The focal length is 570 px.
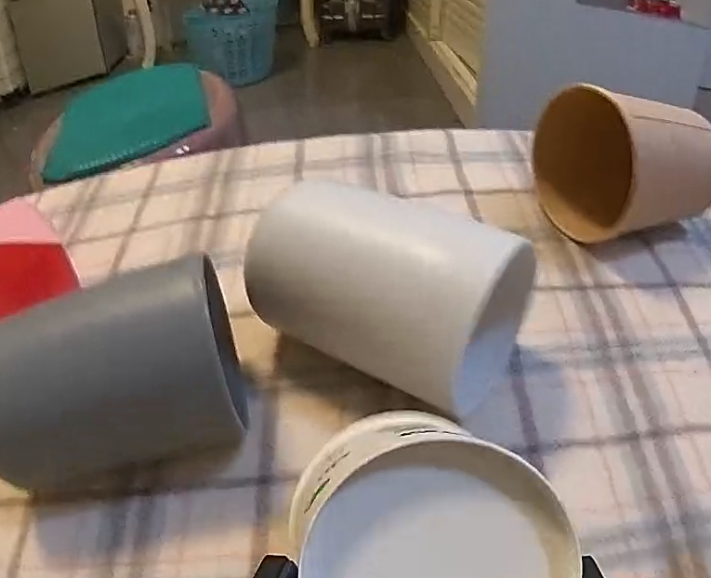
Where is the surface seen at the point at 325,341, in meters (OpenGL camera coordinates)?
(-0.011, -0.019, -0.214)

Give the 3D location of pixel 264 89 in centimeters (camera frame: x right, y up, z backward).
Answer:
(-32.7, 71.1, -192.2)

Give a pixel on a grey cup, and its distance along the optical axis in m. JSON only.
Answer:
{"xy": [105, 374], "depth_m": 0.172}

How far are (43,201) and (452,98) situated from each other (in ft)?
4.939

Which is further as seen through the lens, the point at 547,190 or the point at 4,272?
the point at 547,190

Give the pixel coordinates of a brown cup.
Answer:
(625, 174)

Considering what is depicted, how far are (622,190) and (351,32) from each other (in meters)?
2.228

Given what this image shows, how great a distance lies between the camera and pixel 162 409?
0.178 m

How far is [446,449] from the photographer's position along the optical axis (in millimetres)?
100

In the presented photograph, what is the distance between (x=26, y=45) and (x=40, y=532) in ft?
8.809

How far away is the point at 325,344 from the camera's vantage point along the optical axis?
0.216 metres

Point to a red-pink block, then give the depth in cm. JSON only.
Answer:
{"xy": [17, 267], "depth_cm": 23.9}

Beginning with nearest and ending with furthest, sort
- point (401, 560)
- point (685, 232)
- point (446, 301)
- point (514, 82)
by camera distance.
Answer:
point (401, 560)
point (446, 301)
point (685, 232)
point (514, 82)

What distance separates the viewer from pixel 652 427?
0.207 metres

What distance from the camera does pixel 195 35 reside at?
5.956 feet

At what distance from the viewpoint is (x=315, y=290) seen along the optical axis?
207 mm

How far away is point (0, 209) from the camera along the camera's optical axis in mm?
294

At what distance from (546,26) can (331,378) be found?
1.266 m

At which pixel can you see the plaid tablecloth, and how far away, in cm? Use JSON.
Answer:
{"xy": [681, 383], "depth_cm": 22.5}

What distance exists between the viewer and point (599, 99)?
27.5 cm

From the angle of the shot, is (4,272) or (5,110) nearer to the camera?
(4,272)

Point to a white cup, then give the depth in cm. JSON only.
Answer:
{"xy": [384, 304], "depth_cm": 19.2}
